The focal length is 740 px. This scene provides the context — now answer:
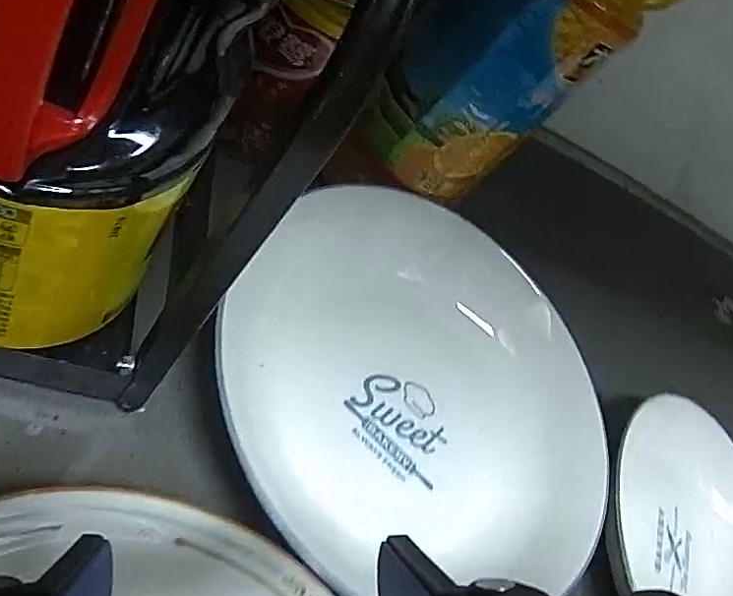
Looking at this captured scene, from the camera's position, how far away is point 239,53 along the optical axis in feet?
0.59

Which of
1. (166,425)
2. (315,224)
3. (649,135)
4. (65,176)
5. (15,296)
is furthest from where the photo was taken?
(649,135)

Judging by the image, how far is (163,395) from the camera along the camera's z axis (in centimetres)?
27.2

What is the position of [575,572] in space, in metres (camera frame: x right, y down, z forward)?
(0.093, 0.115, 0.294)

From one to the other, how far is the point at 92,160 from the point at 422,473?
204 millimetres

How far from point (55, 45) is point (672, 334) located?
0.49 metres

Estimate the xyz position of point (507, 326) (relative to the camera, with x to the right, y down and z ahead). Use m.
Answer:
(0.071, 0.013, 0.367)

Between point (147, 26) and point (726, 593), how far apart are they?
1.442ft

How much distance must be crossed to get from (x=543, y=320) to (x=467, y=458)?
0.09 m

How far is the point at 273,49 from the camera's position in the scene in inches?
12.14

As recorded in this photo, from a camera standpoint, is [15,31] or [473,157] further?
[473,157]

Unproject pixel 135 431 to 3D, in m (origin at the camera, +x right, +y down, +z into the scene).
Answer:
(-0.085, 0.049, 0.259)

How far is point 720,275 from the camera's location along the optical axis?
1.847ft

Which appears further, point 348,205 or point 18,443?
point 348,205

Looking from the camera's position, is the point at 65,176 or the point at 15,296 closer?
the point at 65,176

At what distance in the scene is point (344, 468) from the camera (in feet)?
0.96

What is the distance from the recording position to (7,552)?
187 millimetres

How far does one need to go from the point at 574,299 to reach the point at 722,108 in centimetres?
16.7

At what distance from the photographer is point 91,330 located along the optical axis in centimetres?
23.2

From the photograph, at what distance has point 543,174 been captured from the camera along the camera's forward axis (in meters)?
0.47

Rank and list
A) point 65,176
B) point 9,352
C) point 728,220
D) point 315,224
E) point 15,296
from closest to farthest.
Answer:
point 65,176 → point 15,296 → point 9,352 → point 315,224 → point 728,220

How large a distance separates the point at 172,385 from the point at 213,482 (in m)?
0.04

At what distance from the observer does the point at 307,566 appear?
0.23 metres
